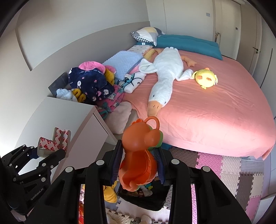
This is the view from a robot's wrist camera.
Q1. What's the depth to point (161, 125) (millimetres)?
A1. 742

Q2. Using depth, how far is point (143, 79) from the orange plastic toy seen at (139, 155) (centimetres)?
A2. 81.0

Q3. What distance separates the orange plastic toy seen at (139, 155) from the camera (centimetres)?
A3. 9.8

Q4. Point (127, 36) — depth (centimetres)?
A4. 118.8

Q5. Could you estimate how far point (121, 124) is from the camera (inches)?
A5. 25.0

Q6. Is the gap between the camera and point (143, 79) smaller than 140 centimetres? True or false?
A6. True.

